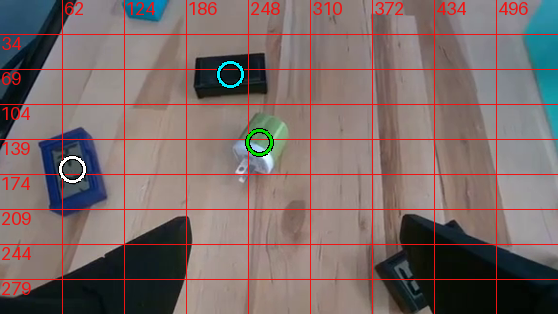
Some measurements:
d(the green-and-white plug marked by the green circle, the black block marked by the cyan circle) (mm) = 82
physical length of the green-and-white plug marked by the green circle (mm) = 55
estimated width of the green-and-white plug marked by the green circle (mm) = 32
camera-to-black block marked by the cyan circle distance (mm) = 268
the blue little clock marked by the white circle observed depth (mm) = 238
